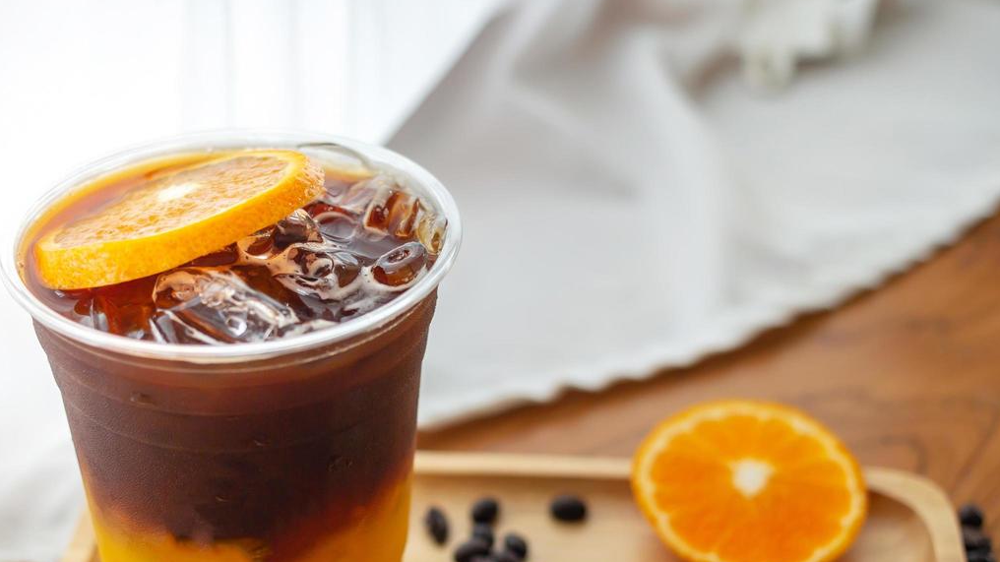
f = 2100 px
| more distant of the cup rim / the point at (257, 27) | the point at (257, 27) |
| depth of the orange slice garnish seen at (178, 218) | 43 cm |
| measured depth of the iced coffee drink | 42 cm |
| sensor-to-point at (144, 73) distance | 55 cm |
| the point at (118, 458) z distance from camera | 44 cm |
| the point at (625, 529) depth (from camera) | 54 cm |
| 3D dist the iced coffee drink seen at (246, 406) to the cup rim seen at (238, 348) | 2 cm |
